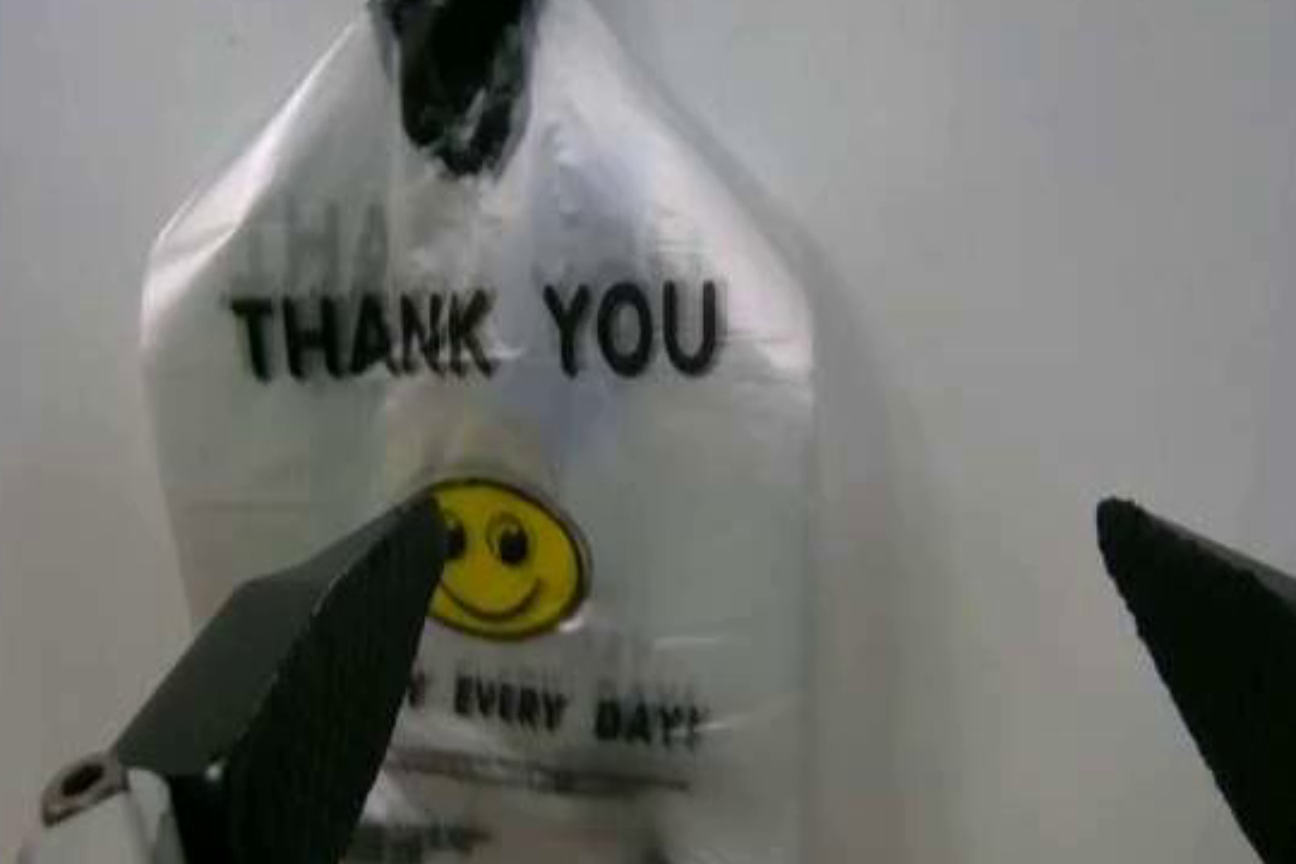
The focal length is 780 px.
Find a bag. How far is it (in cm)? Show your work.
Position in the image: (466, 279)
Endpoints: (164, 474), (810, 474)
Apparent size = 810 − 164 = 646 px
Actual size ≈ 31.5 cm
Distance from the camera = focal length × actual size / apparent size = 780 × 31.5 / 646 = 38.0 cm
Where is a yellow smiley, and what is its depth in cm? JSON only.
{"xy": [514, 572], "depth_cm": 37.6}
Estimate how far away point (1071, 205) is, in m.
0.360
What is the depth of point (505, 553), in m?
0.376
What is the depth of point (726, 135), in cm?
36.9
